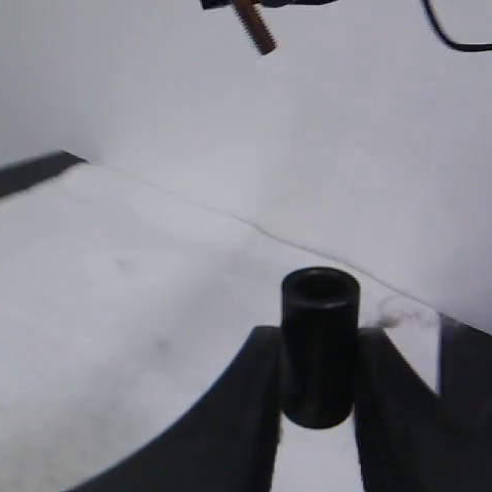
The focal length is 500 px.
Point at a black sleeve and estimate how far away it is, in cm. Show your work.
Pixel: (318, 328)
Endpoints: (320, 267), (320, 428)
Size in pixels = 428 − 267 = 161 px
Actual size ≈ 3.6 cm
Depth = focal length × actual size ÷ size in pixels = 500 × 3.6 ÷ 161 = 11.2 cm
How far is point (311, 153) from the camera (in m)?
0.708
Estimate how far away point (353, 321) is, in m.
0.108
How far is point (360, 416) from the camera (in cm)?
10.6
